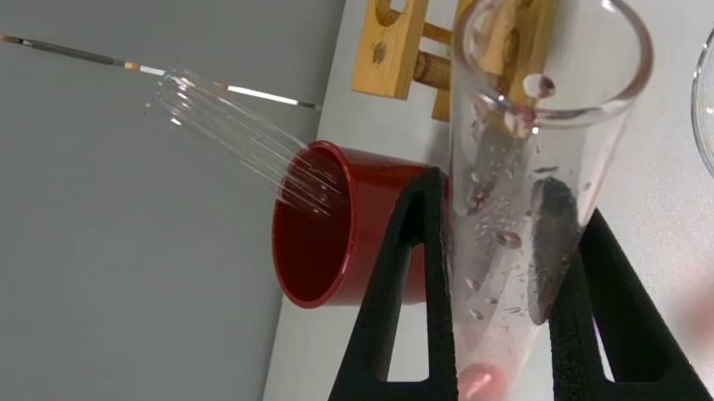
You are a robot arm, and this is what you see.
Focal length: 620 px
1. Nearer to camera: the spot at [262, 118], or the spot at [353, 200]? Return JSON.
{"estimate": "spot at [353, 200]"}
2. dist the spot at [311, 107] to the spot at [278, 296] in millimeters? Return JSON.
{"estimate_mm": 158}
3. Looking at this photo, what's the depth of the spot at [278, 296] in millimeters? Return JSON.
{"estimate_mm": 526}
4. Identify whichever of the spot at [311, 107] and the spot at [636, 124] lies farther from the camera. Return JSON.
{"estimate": "spot at [311, 107]"}
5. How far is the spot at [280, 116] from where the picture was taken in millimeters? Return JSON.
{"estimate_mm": 490}
